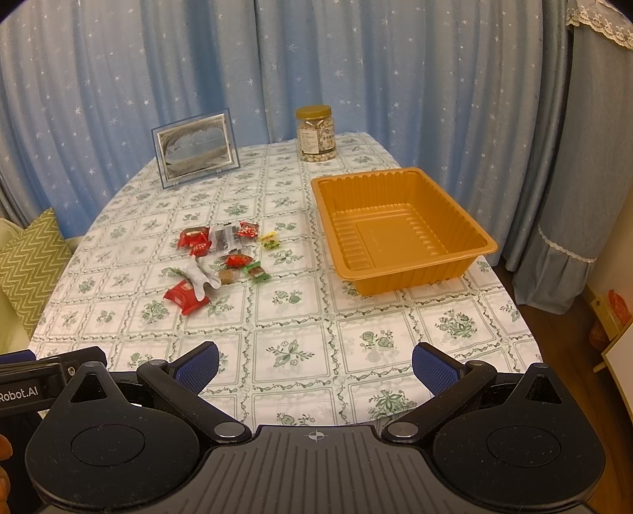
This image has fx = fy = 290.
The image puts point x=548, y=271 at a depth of 1077mm.
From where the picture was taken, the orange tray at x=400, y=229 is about 491mm away.
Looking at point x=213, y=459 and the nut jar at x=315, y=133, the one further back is the nut jar at x=315, y=133.
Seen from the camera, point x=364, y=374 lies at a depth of 303mm.
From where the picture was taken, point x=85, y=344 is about 352mm away.
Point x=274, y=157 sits 796mm from the camera.
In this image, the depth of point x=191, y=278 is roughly 410mm.
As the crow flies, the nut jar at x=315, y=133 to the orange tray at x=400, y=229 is 377mm.
